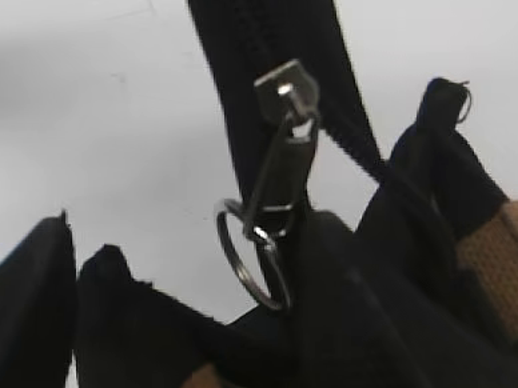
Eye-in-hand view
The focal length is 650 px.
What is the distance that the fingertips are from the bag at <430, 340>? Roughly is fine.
2 inches
